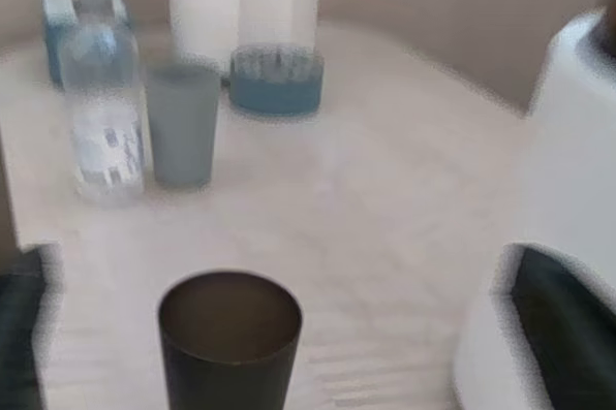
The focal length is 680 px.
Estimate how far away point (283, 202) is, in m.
0.675
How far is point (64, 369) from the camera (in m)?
0.478
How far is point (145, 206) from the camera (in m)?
0.667
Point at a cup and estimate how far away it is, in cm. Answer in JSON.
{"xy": [229, 315], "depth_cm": 38.1}
